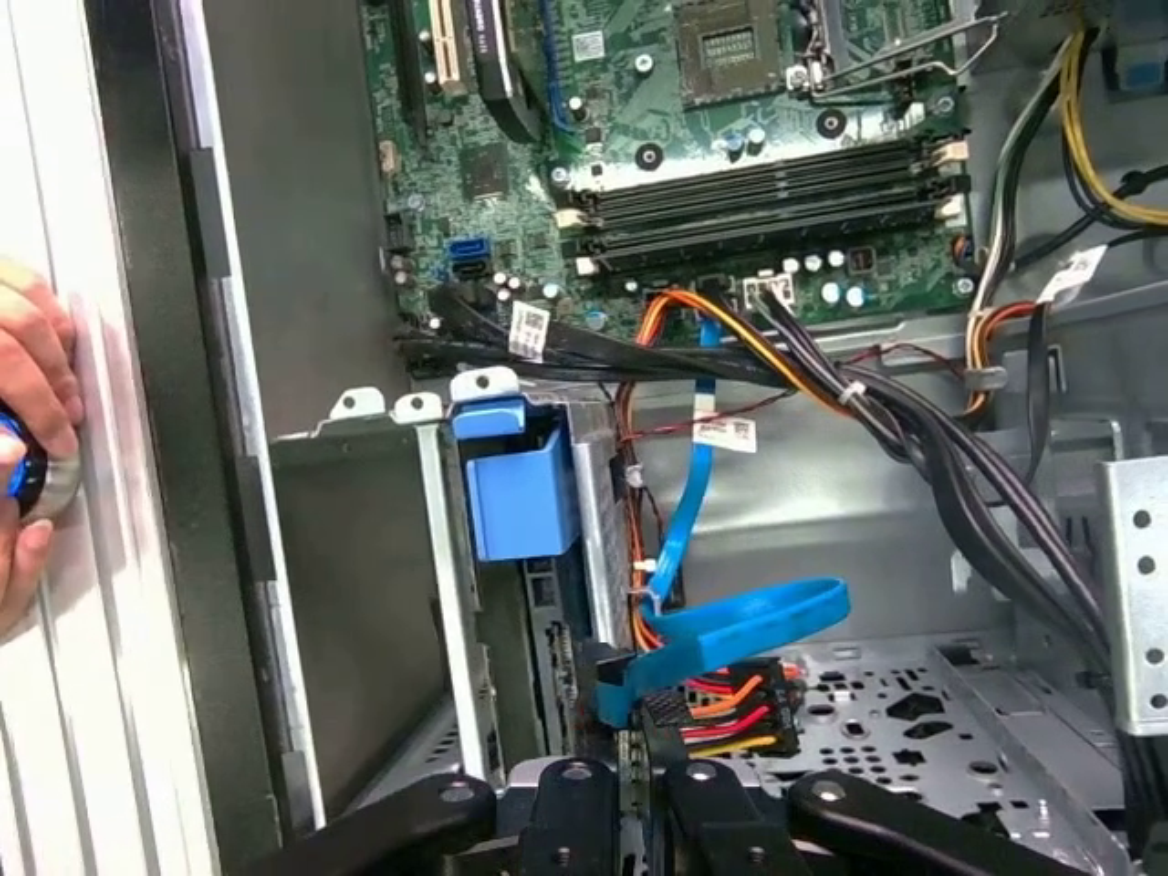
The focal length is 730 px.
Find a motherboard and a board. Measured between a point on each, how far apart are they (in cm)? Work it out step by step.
Motherboard: at (590, 156), depth ≈ 31.2 cm
Board: at (464, 181), depth ≈ 32.2 cm
Gap in the image plane ≈ 5.6 cm
Depth gap = 32.2 - 31.2 = 1.0 cm
Distance = √(gap in the image plane² + depth gap²) = √(5.6² + 1.0²) = 5.7 cm
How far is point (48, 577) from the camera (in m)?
0.394
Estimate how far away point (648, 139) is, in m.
0.308
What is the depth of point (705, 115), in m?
0.304
